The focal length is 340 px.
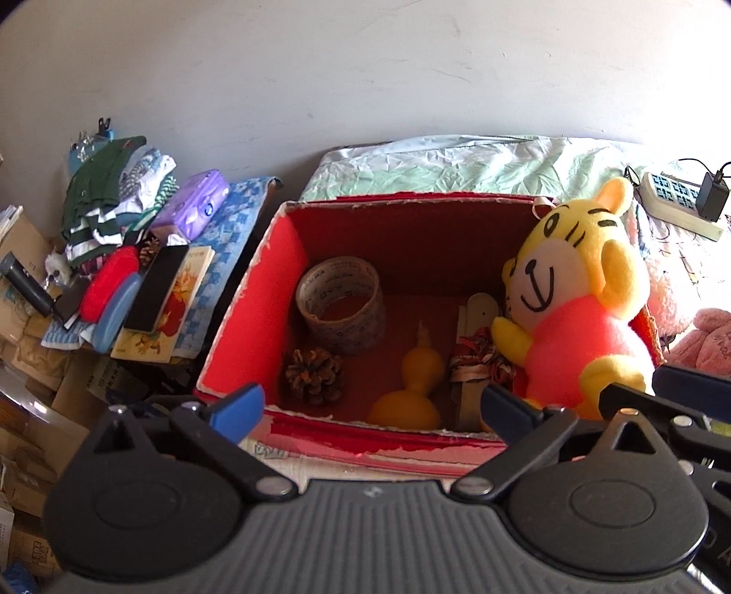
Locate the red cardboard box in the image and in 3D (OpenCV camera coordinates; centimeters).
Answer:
(247, 315), at (-10.1, 0.9, 25.3)

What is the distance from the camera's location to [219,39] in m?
0.464

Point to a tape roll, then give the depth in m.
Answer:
[341, 305], 0.385 m

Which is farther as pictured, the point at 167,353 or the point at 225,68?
the point at 225,68

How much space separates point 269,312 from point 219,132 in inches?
23.74

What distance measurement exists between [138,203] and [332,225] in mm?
504

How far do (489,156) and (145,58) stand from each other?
0.778m

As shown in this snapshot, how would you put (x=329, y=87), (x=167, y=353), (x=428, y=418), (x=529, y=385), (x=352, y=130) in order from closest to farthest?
(x=529, y=385), (x=428, y=418), (x=167, y=353), (x=329, y=87), (x=352, y=130)

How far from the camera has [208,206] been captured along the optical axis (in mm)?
578

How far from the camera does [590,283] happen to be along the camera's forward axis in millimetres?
184

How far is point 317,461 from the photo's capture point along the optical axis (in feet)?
0.924

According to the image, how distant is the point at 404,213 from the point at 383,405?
16.1 cm

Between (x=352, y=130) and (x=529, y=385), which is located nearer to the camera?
(x=529, y=385)

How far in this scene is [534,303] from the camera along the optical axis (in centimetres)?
22.3

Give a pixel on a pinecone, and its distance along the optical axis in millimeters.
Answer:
(314,376), 293 millimeters

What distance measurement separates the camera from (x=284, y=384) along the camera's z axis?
1.037ft

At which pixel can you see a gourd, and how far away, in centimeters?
(411, 389), 27.8 centimeters

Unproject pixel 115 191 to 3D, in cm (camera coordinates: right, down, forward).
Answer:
(-50.3, -21.7, 48.4)

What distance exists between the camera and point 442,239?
303 mm

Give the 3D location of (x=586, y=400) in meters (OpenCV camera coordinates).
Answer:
(0.110, 0.050, 0.148)

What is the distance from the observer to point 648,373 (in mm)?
139
